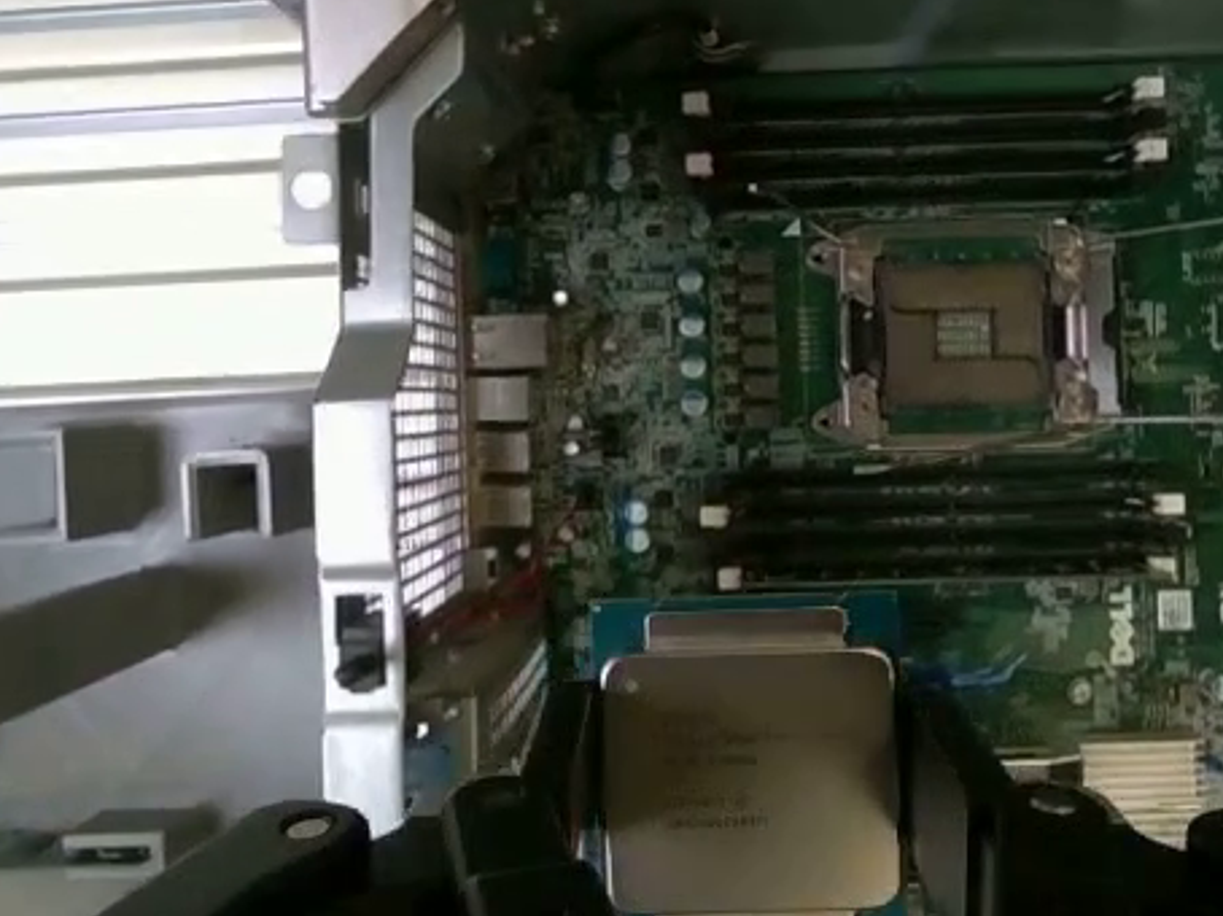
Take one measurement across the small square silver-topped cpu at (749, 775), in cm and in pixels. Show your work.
Real size: about 3.4 cm
Edge pixels: (748, 653), (752, 912)
Size in the image = sqrt((752 - 748)^2 + (912 - 653)^2) = 259 px
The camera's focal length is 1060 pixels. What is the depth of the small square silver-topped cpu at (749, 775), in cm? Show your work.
Distance = focal length * real size / size in the image = 1060 * 3.4 / 259 = 13.9 cm
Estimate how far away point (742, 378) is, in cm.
36.2
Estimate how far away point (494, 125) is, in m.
0.29
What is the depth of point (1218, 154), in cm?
36.0
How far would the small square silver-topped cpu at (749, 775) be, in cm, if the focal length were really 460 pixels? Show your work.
Distance = focal length * real size / size in the image = 460 * 3.4 / 259 = 6.0 cm
